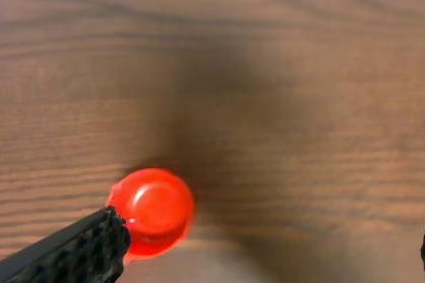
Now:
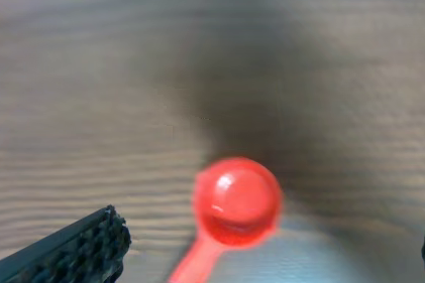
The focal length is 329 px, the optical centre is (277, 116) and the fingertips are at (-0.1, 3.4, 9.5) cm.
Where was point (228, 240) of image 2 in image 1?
[138, 250]
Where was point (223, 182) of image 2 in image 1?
[138, 194]
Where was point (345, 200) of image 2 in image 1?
[257, 210]
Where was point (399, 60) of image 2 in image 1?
[310, 83]
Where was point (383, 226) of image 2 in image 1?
[292, 233]
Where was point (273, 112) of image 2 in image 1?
[192, 127]
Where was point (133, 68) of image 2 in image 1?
[55, 84]
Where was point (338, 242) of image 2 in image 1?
[248, 250]
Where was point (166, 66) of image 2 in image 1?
[89, 83]
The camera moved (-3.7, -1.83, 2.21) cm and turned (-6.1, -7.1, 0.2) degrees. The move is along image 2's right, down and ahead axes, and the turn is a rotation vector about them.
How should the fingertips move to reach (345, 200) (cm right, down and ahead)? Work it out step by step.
Match in image 1: (257, 210)
Lens distortion: small
Without the rotation = (257, 210) rotated by (6.1, 7.1, -0.2) degrees = (298, 173)
Shift in x = 298 - 345 = -47 px
Pixels from centre = 298 - 277 = 21 px
Depth = (focal length * move right - pixels from centre * move ahead) / shift = (329 * (-3.7) - 21 * 2.21) / (-47) = (-1217.3 - 46.41) / (-47) = -1263.71 / (-47) = 26.9 cm
Right of the camera = (x - centre x) * depth / focal length = (345 - 277) * 26.9 / 329 = 5.6 cm
Down from the camera = (y - centre y) * depth / focal length = (200 - 116) * 26.9 / 329 = 6.9 cm
Offset = (right, down, depth) - fingertips = (5.6, 6.9, 26.9) - (-0.1, 3.4, 9.5) = (5.7, 3.5, 17.4) cm
Between the fingers? no
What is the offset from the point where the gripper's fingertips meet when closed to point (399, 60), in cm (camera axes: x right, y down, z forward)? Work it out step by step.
Match in image 1: (310, 83)
Lens distortion: small
Without the rotation = (310, 83) rotated by (6.1, 7.1, -0.2) degrees = (353, 46)
Shift in x = 353 - 399 = -46 px
Pixels from centre = 353 - 277 = 76 px
Depth = (focal length * move right - pixels from centre * move ahead) / shift = (329 * (-3.7) - 76 * 2.21) / (-46) = (-1217.3 - 167.96) / (-46) = -1385.26 / (-46) = 30.1 cm
Right of the camera = (x - centre x) * depth / focal length = (399 - 277) * 30.1 / 329 = 11.2 cm
Down from the camera = (y - centre y) * depth / focal length = (60 - 116) * 30.1 / 329 = -5.1 cm
Offset = (right, down, depth) - fingertips = (11.2, -5.1, 30.1) - (-0.1, 3.4, 9.5) = (11.3, -8.5, 20.6) cm
Between the fingers? no
